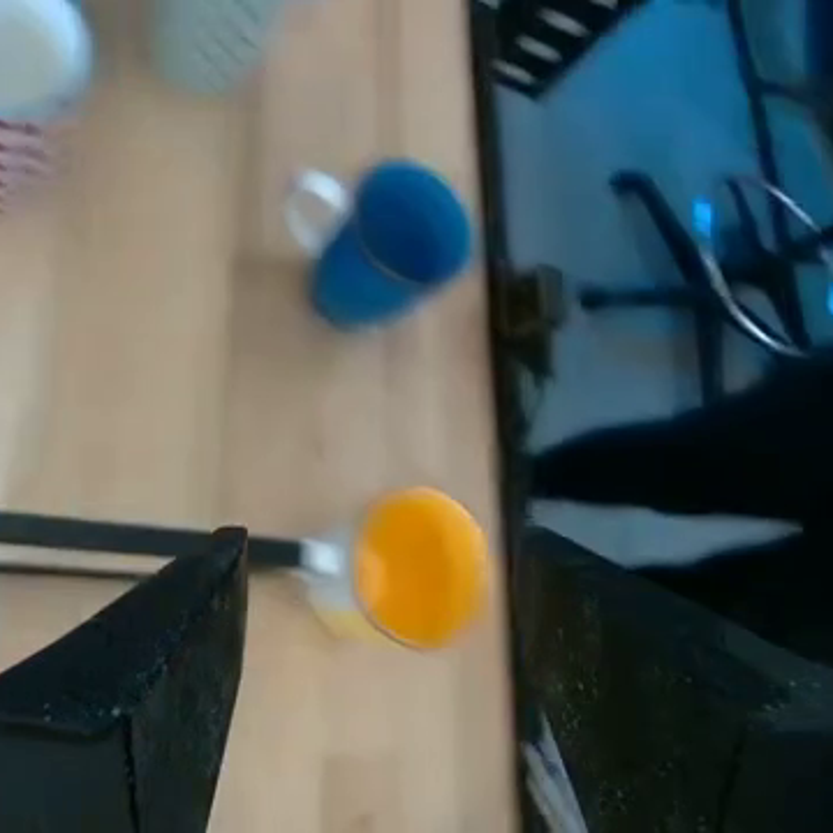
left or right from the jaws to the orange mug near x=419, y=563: right
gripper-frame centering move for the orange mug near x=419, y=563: right by 4.8 cm, down by 15.2 cm
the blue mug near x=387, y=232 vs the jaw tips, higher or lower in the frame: higher
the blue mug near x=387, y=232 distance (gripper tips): 40.1 cm
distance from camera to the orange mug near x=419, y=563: 40.3 cm
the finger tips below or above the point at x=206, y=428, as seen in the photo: below
